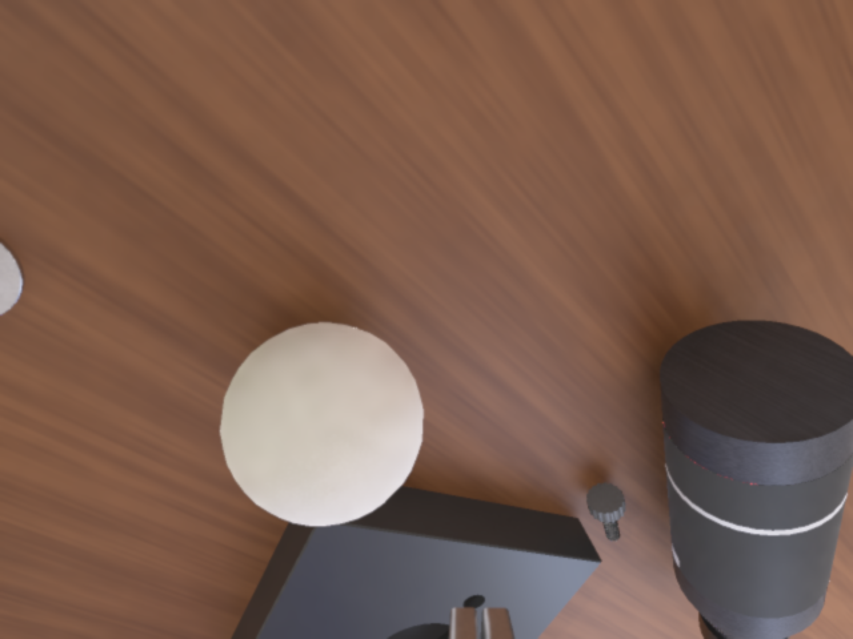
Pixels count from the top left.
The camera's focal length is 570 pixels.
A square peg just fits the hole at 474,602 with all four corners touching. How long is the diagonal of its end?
0.7cm
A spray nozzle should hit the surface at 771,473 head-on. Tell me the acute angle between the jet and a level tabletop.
60 degrees
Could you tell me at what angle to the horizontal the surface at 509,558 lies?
0 degrees
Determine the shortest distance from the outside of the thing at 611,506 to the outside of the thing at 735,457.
1.3cm
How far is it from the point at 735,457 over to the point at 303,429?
10.2cm
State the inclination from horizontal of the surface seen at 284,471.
25 degrees
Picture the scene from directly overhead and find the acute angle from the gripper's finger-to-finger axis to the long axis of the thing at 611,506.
72 degrees
